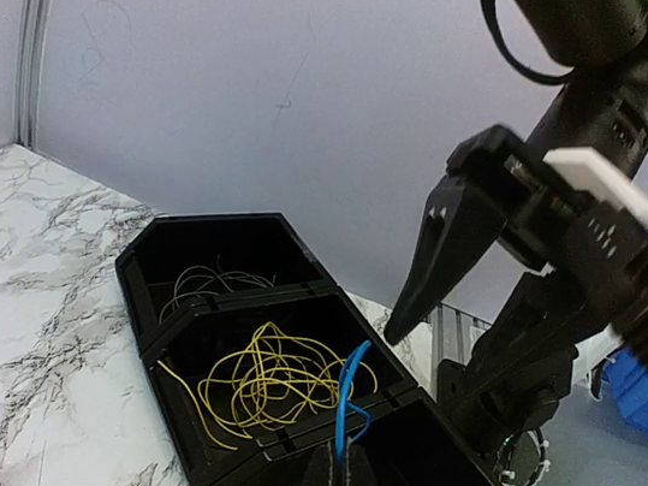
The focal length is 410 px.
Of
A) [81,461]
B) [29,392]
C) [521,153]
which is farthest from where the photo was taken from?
[29,392]

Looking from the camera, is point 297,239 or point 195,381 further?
point 297,239

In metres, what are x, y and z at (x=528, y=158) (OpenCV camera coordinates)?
(0.080, -0.034, 0.143)

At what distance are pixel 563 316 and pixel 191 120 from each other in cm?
48.8

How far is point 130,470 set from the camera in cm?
23.7

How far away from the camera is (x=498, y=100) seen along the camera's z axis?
1.346 feet

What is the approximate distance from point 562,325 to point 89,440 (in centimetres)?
31.2

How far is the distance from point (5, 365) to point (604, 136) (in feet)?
1.42

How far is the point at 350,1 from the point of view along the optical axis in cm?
39.8

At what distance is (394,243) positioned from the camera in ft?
1.71

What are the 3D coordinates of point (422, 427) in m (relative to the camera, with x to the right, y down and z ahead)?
(0.075, 0.141, 0.283)

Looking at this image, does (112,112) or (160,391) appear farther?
(112,112)

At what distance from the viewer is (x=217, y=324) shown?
30.1 cm

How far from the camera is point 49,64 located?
0.51 m

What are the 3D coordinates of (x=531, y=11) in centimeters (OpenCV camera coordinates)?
(8.8, -9.9, 13.8)

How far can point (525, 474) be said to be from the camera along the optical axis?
34.0 cm

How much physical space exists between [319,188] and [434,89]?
187 millimetres

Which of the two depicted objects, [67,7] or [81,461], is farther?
[67,7]

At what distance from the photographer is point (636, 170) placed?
15.0 cm

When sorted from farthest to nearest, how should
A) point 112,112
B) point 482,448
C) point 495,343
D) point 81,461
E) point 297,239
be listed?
1. point 112,112
2. point 297,239
3. point 482,448
4. point 81,461
5. point 495,343

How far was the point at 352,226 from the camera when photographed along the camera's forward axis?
0.52m

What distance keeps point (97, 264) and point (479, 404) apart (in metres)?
0.41

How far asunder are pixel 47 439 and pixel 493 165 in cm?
33.2
